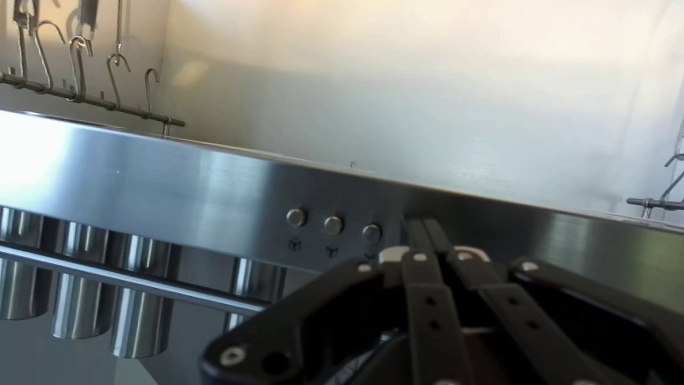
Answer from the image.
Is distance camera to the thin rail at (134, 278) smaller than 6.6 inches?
No.
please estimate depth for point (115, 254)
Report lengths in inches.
~8.8 inches.
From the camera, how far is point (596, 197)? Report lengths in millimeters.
~588 millimeters.
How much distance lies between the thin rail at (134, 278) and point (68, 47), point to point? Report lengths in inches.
~15.0 inches.
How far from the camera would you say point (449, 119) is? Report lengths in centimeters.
~63.1 centimeters.
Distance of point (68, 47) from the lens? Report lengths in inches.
~17.9 inches.
